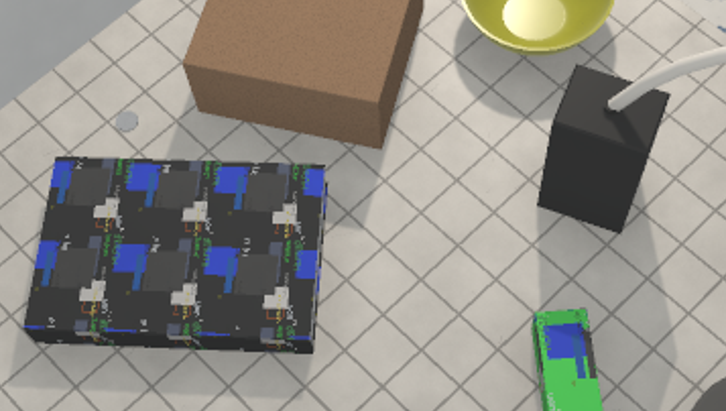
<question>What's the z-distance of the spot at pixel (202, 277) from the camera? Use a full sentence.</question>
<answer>Seen from the camera, the spot at pixel (202, 277) lies at a depth of 101 cm.</answer>
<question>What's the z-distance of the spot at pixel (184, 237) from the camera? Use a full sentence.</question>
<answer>Seen from the camera, the spot at pixel (184, 237) lies at a depth of 102 cm.</answer>
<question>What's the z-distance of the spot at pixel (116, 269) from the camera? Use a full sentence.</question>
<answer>Seen from the camera, the spot at pixel (116, 269) lies at a depth of 101 cm.</answer>
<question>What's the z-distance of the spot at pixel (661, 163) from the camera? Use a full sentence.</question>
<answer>Seen from the camera, the spot at pixel (661, 163) lies at a depth of 107 cm.</answer>
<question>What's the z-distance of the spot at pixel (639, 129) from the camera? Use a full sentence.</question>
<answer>Seen from the camera, the spot at pixel (639, 129) lies at a depth of 92 cm.</answer>
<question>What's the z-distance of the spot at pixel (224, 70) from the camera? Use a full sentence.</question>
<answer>Seen from the camera, the spot at pixel (224, 70) lies at a depth of 104 cm.</answer>
